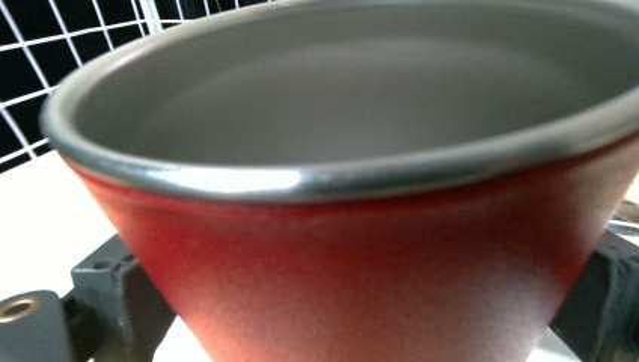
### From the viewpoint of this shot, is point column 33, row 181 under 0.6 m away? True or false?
true

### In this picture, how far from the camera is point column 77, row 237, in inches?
Somewhere near 9.9 in.

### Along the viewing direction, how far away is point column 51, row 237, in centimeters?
Its depth is about 25.3 cm.

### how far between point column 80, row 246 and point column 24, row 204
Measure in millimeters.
Estimated: 104 mm.

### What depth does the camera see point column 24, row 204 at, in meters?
Somewhere near 0.294 m.

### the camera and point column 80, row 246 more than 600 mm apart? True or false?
false

